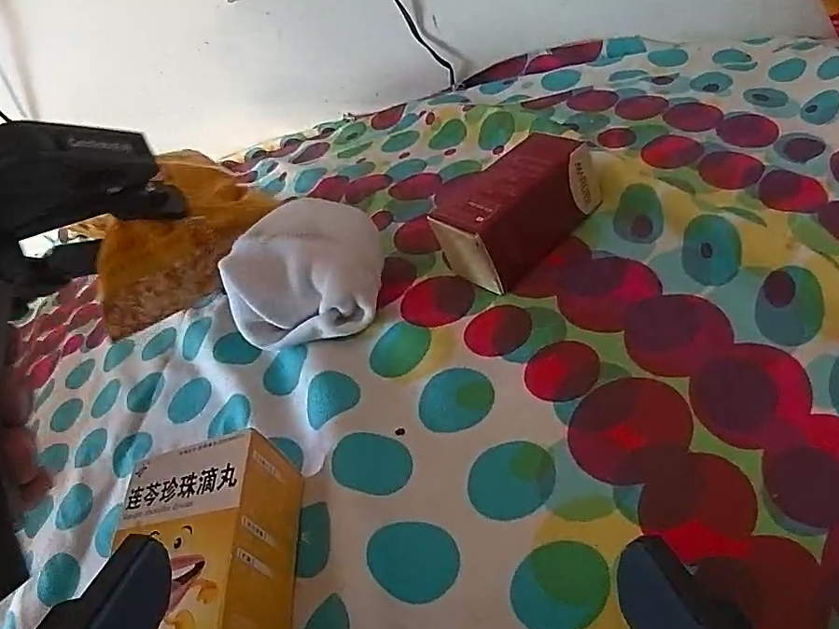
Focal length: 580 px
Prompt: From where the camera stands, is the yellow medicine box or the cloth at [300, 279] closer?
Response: the yellow medicine box

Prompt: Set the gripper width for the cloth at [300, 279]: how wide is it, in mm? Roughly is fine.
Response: around 60 millimeters

